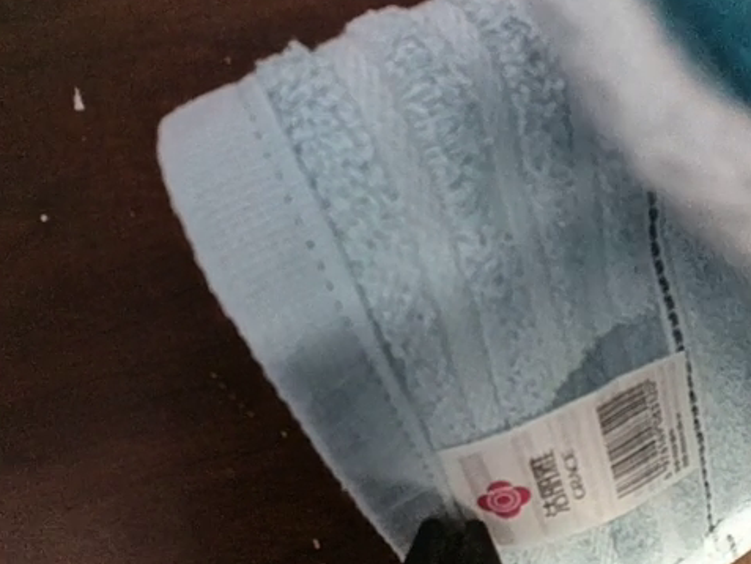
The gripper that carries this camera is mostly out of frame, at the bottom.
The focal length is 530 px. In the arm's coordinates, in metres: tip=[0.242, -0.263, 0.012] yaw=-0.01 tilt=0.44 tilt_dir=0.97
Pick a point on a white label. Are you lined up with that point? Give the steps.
White label: pixel (550, 478)
Spot straight below the gripper: (443, 527)
Gap right in the image ≈ 0.018 m
Gap up in the image ≈ 0.014 m
Image right, in the arm's axes = (cos(yaw), sin(yaw)) = (cos(-0.01), sin(-0.01)) = (1.000, -0.010)
Image up, in the arm's axes = (-sin(yaw), cos(yaw)) = (0.010, 1.000)
Move = gap right · image right + gap up · image up = 0.018 · (1.000, -0.010) + 0.014 · (0.010, 1.000) = (0.018, 0.014) m
New position = tip + move = (0.242, -0.263) + (0.018, 0.014) = (0.260, -0.249) m
Length of the move = √(0.018² + 0.014²) = 0.023 m
Lined up (within 0.02 m)? 0.023 ≥ 0.02, so no
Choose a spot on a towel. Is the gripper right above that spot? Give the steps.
Towel: pixel (444, 262)
Spot straight below the gripper: (443, 527)
Gap right in the image ≈ -0.003 m
Gap up in the image ≈ 0.055 m
Image right, in the arm's axes = (cos(yaw), sin(yaw)) = (cos(-0.01), sin(-0.01)) = (1.000, -0.010)
Image up, in the arm's axes = (-sin(yaw), cos(yaw)) = (0.010, 1.000)
Move = gap right · image right + gap up · image up = -0.003 · (1.000, -0.010) + 0.055 · (0.010, 1.000) = (-0.002, 0.055) m
New position = tip + move = (0.242, -0.263) + (-0.002, 0.055) = (0.240, -0.208) m
Length of the move = √((-0.002)² + 0.055²) = 0.055 m
Lined up (within 0.02 m)? 0.055 ≥ 0.02, so no
